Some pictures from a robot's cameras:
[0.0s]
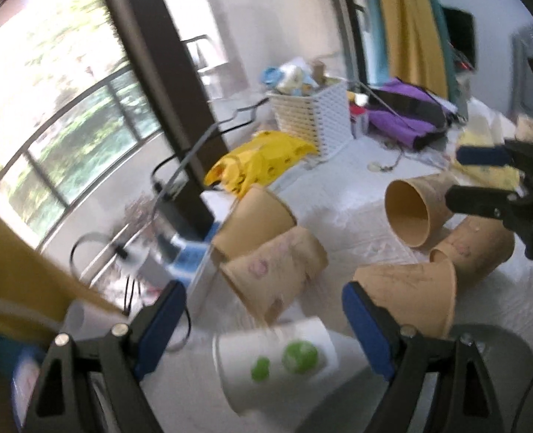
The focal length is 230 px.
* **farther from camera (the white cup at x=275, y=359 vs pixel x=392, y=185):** Pixel x=392, y=185.
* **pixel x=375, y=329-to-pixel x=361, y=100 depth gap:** 30.2 cm.
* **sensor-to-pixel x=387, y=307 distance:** 13.6 cm.
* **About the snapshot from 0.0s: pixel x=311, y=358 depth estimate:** 12.9 cm.
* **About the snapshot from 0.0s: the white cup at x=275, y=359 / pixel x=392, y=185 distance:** 20.2 cm.
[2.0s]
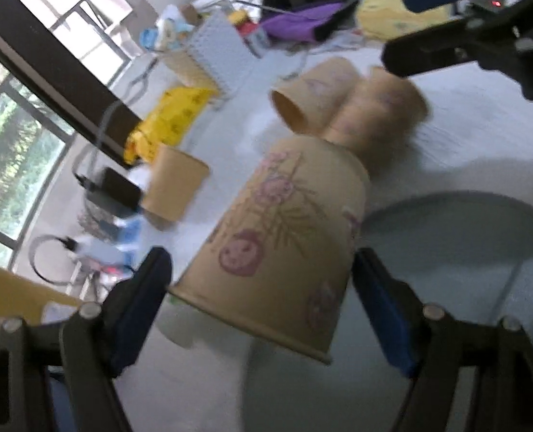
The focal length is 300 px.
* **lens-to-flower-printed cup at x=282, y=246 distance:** 9.3 cm.
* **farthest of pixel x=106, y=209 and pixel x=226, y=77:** Pixel x=226, y=77.
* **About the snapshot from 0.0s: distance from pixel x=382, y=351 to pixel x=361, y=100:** 44.0 cm.
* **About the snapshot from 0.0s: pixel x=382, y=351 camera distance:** 6.6 cm.
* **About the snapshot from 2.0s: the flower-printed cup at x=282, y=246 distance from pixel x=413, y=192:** 18.5 cm.
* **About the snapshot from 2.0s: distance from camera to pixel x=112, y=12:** 155.1 cm.
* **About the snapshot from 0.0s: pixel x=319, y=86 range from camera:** 29.5 cm.
